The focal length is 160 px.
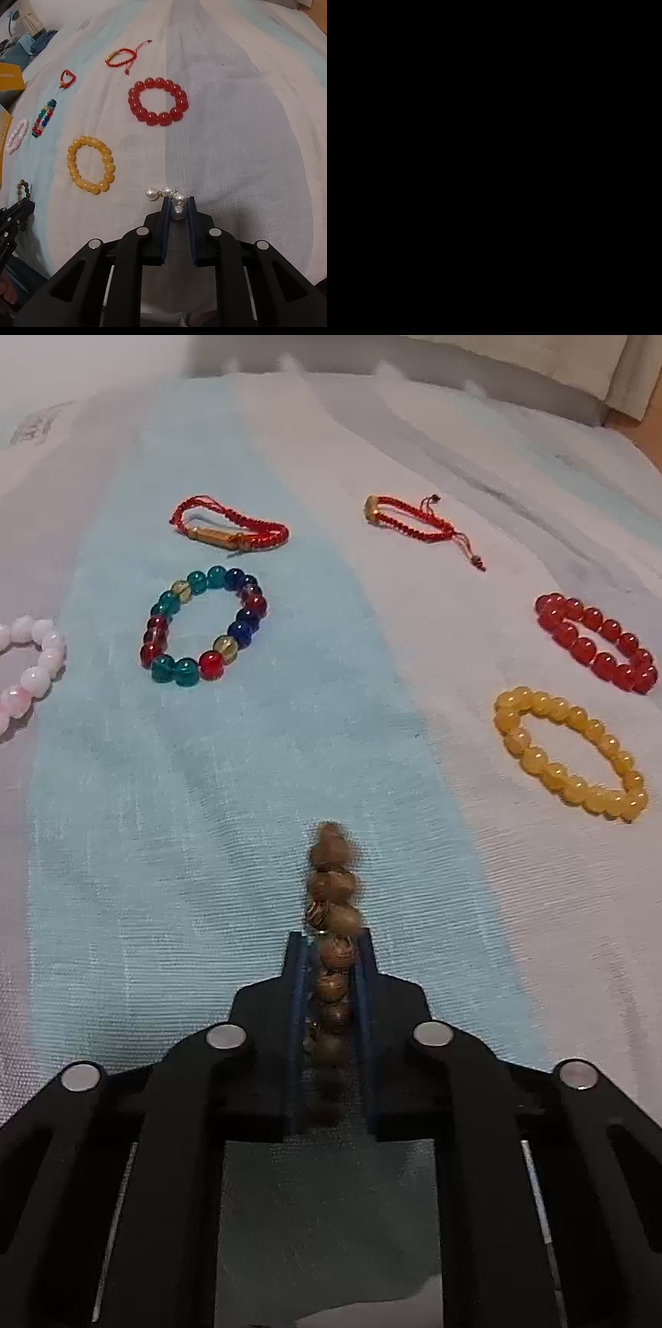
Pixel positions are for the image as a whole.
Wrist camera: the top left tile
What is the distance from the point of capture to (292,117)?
0.133 metres

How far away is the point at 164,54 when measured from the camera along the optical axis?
209 mm

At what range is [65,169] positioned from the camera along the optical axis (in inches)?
6.23

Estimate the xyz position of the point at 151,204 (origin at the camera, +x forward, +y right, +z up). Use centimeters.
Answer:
(12.9, -1.1, -3.5)

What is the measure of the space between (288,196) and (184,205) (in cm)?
10.0

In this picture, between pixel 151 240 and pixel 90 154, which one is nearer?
pixel 151 240

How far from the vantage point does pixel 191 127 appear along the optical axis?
0.489 ft

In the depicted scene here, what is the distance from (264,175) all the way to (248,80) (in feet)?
0.437

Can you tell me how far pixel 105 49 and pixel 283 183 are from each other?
42.5 cm

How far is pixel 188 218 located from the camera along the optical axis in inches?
3.91

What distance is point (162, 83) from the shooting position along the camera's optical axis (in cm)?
17.5

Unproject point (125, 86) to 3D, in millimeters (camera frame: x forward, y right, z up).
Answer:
(189, -55, 104)

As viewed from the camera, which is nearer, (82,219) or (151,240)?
(151,240)

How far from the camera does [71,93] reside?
8.41 inches

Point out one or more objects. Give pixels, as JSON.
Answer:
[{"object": "red bead bracelet", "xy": [158, 102]}, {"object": "yellow bead bracelet", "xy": [91, 165]}]

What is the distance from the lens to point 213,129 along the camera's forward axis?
14.4 cm

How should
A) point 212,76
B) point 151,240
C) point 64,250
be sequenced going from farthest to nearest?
point 212,76, point 64,250, point 151,240

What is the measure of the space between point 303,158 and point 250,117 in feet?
0.251
